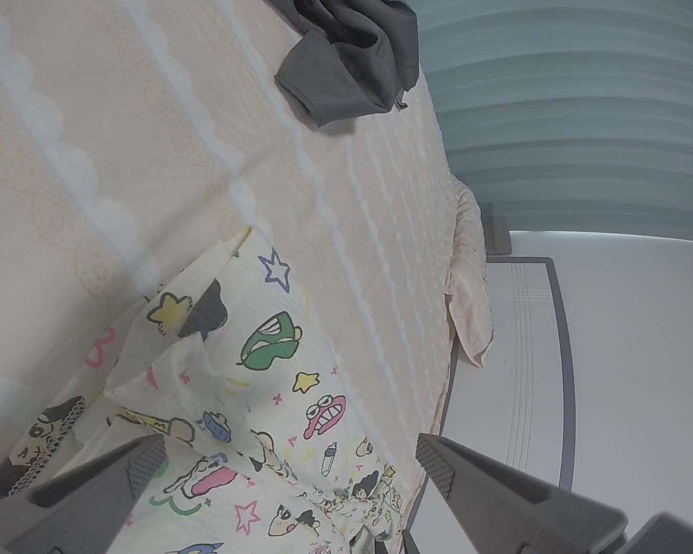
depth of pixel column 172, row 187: 4.4 inches
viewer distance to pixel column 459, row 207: 40.9 inches
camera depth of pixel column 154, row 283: 4.0 inches
